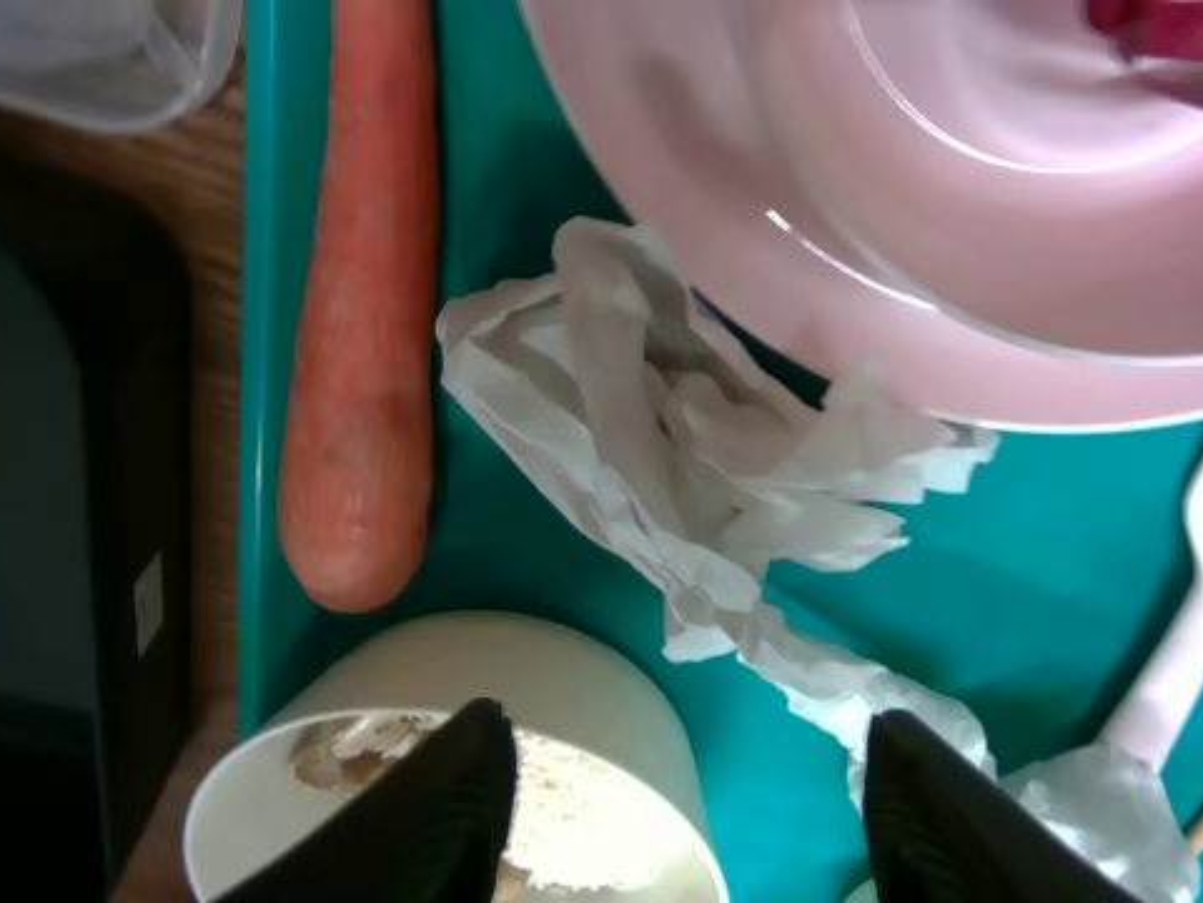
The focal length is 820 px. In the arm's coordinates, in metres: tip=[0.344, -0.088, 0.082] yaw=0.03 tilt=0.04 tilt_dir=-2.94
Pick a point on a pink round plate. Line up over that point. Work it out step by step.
Pink round plate: pixel (642, 61)
Going straight down, the gripper lands at: (697, 535)
Error right in the picture ≈ -0.010 m
Error up in the picture ≈ 0.071 m
Picture right, in the arm's axes = (cos(yaw), sin(yaw)) = (cos(0.03), sin(0.03)) = (1.000, 0.030)
Picture up, in the arm's axes = (-sin(yaw), cos(yaw)) = (-0.030, 1.000)
Move = error right × picture right + error up × picture up = -0.010 × (1.000, 0.030) + 0.071 × (-0.030, 1.000) = (-0.012, 0.071) m
Goal = tip + move = (0.344, -0.088) + (-0.012, 0.071) = (0.332, -0.017) m
Distance to move = √((-0.012)² + 0.071²) = 0.072 m
Lined up already (within 0.02 m)? 0.072 ≥ 0.02, so no
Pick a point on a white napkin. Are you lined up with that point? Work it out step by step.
White napkin: pixel (635, 465)
Going straight down, the gripper lands at: (697, 535)
Error right in the picture ≈ -0.011 m
Error up in the picture ≈ 0.011 m
Picture right, in the arm's axes = (cos(yaw), sin(yaw)) = (cos(0.03), sin(0.03)) = (1.000, 0.030)
Picture up, in the arm's axes = (-sin(yaw), cos(yaw)) = (-0.030, 1.000)
Move = error right × picture right + error up × picture up = -0.011 × (1.000, 0.030) + 0.011 × (-0.030, 1.000) = (-0.011, 0.011) m
Goal = tip + move = (0.344, -0.088) + (-0.011, 0.011) = (0.333, -0.077) m
Distance to move = √((-0.011)² + 0.011²) = 0.016 m
Lined up (within 0.02 m)? 0.016 < 0.02, so yes
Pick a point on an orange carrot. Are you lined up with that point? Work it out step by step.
Orange carrot: pixel (357, 435)
Going straight down, the gripper lands at: (697, 535)
Error right in the picture ≈ -0.063 m
Error up in the picture ≈ 0.009 m
Picture right, in the arm's axes = (cos(yaw), sin(yaw)) = (cos(0.03), sin(0.03)) = (1.000, 0.030)
Picture up, in the arm's axes = (-sin(yaw), cos(yaw)) = (-0.030, 1.000)
Move = error right × picture right + error up × picture up = -0.063 × (1.000, 0.030) + 0.009 × (-0.030, 1.000) = (-0.063, 0.007) m
Goal = tip + move = (0.344, -0.088) + (-0.063, 0.007) = (0.281, -0.081) m
Distance to move = √((-0.063)² + 0.007²) = 0.063 m
Lined up (within 0.02 m)? 0.063 ≥ 0.02, so no
